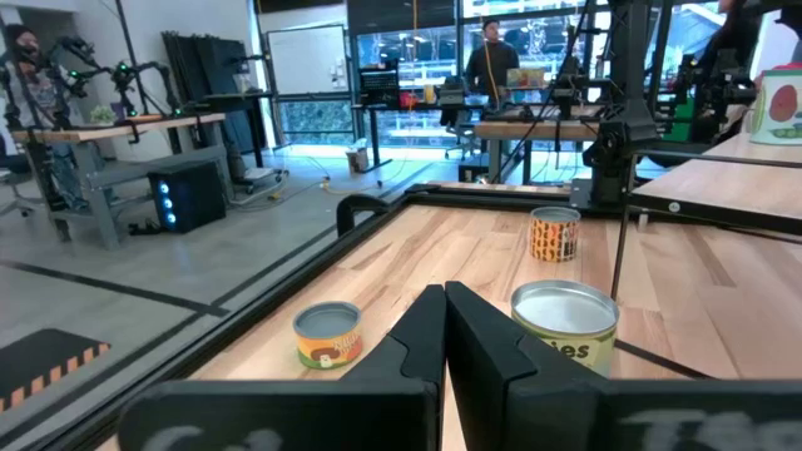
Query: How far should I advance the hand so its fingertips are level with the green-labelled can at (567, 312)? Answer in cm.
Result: 13.1
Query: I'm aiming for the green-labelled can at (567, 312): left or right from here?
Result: right
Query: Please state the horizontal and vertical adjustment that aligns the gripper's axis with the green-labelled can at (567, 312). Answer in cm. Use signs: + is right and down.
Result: (9.4, 8.4)
